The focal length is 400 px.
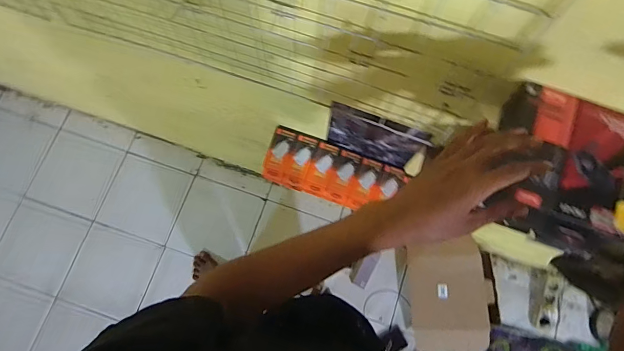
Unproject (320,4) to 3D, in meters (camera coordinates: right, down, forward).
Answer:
(0.012, -0.222, 0.516)

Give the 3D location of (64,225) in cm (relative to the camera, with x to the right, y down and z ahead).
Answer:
(-95.0, 19.2, 152.6)

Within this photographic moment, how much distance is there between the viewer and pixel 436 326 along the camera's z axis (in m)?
1.407

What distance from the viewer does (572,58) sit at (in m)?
0.457

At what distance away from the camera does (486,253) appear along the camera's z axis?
1447 mm

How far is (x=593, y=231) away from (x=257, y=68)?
56.0 cm

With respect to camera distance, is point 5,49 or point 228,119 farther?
point 228,119

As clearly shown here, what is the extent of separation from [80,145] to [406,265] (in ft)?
4.461

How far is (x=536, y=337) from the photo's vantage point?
139.0 centimetres

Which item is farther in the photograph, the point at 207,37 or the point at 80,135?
the point at 80,135

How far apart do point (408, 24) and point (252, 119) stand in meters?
1.093

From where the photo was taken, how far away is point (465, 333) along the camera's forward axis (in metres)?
1.349

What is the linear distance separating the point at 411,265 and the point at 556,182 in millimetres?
1024

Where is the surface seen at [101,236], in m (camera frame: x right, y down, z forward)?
(-0.806, 0.233, 1.523)

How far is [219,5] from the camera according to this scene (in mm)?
587

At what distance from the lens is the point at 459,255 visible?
53.65 inches

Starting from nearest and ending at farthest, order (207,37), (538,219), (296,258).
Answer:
(296,258), (538,219), (207,37)

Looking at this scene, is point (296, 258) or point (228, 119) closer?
point (296, 258)

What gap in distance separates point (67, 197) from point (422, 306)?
1.414m

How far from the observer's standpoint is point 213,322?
1.264 feet

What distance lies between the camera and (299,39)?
608 millimetres

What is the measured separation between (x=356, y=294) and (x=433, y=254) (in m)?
0.320

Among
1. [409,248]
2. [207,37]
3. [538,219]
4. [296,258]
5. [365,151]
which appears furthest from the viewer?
[409,248]
